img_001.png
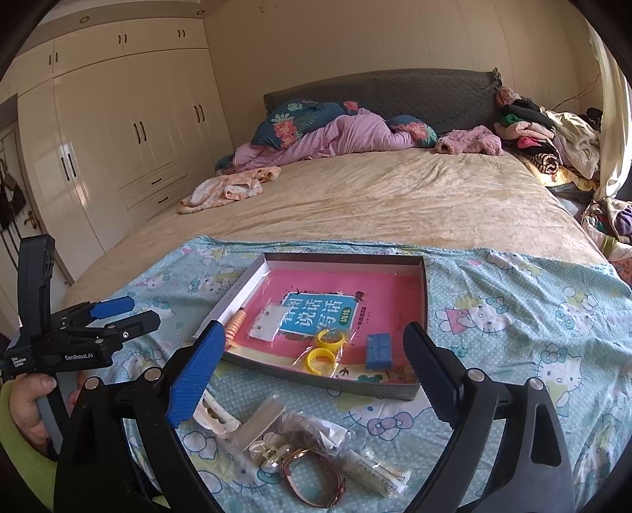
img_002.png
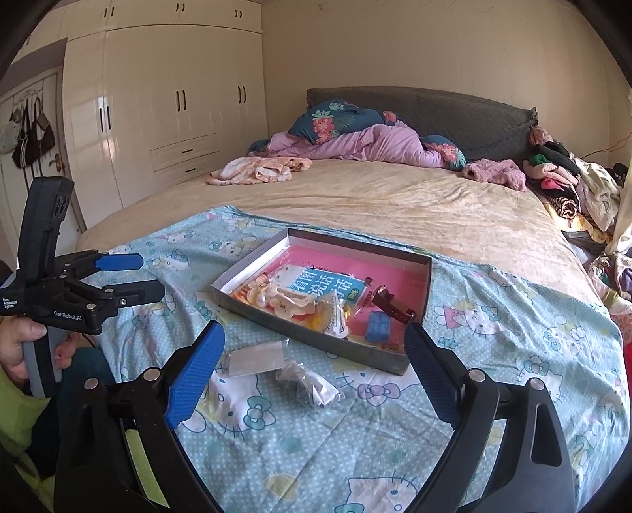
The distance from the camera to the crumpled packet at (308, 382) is 22.4 cm.
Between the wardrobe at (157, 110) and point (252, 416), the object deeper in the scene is the wardrobe at (157, 110).
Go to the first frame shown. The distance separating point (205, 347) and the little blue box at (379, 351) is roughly 21.1 cm.
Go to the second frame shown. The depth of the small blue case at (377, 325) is 28.7 cm.
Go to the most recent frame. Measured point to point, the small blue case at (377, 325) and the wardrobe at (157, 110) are 241.8 cm apart.
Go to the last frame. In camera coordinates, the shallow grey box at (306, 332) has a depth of 28.3 cm.
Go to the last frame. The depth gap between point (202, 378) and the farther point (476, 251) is 39.7 cm.
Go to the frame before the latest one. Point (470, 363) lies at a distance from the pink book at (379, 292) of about 18.2 cm.
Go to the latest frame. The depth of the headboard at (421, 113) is 158.6 cm.
